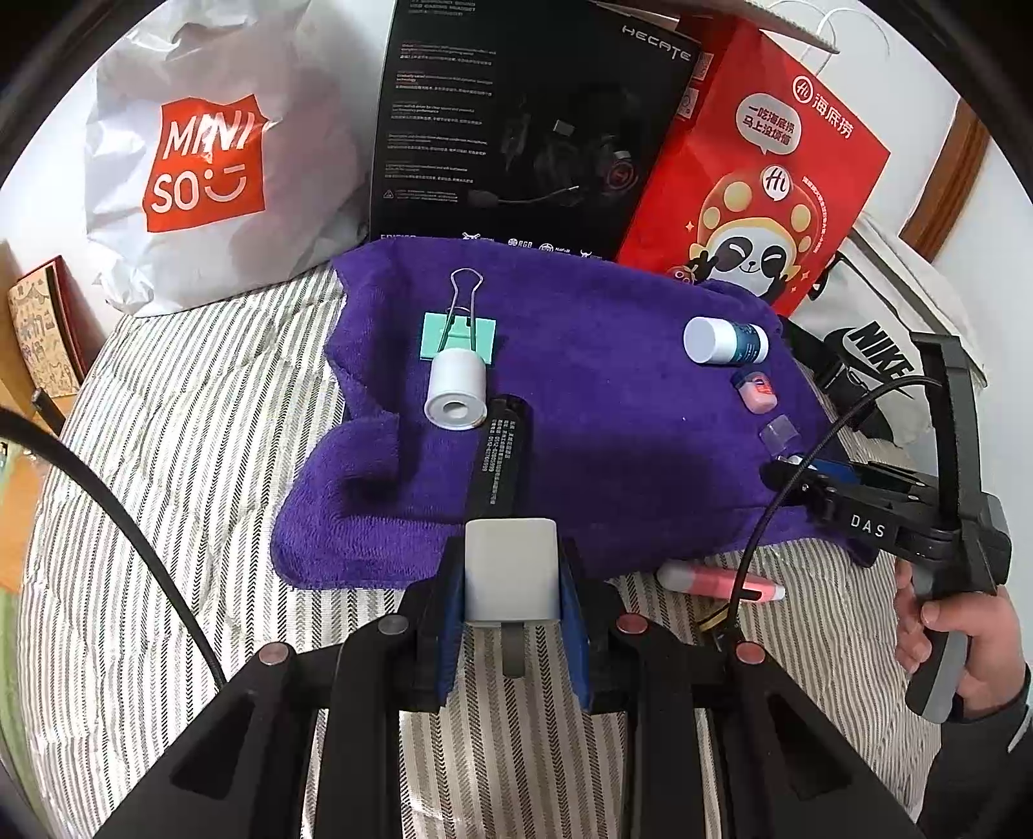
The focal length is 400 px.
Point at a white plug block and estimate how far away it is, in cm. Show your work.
Pixel: (511, 581)
Endpoints: (464, 573), (559, 571)
Size in pixels = sqrt((559 - 464)^2 + (573 - 571)^2) = 95 px
Actual size: about 2.5 cm
Depth = focal length * actual size / size in pixels = 400 * 2.5 / 95 = 10.5 cm
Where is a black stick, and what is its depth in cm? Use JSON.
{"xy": [501, 452], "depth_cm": 18.1}
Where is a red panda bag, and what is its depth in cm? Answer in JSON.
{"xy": [756, 188], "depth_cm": 22.9}
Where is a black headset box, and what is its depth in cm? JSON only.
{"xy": [517, 123], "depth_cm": 20.6}
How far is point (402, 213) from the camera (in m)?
0.254
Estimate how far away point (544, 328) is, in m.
0.259
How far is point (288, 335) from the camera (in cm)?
22.0
